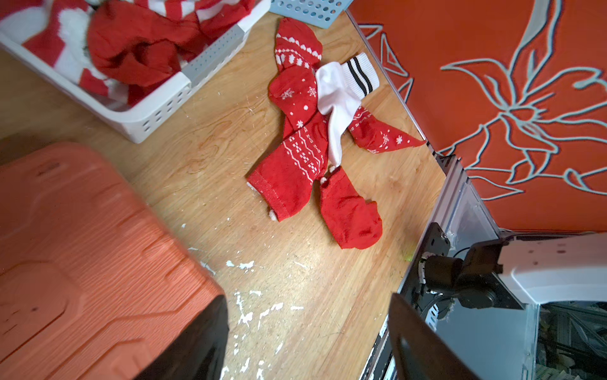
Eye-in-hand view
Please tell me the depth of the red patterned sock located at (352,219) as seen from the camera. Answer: roughly 336 mm
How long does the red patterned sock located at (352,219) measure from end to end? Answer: roughly 132 mm
